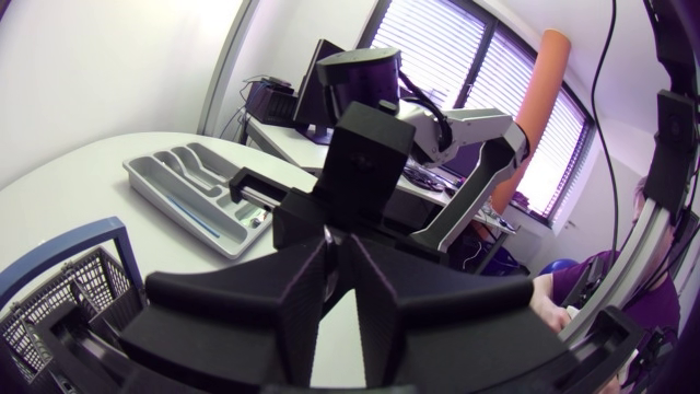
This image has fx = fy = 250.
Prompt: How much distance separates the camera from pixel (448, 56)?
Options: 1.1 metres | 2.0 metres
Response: 2.0 metres

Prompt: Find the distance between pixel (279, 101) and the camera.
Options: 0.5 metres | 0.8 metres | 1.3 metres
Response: 1.3 metres

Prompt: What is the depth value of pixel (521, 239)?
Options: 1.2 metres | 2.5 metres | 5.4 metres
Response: 2.5 metres

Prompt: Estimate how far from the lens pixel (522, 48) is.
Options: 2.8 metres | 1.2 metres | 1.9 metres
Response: 1.9 metres

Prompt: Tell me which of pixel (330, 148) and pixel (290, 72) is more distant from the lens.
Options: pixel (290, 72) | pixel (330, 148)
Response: pixel (290, 72)

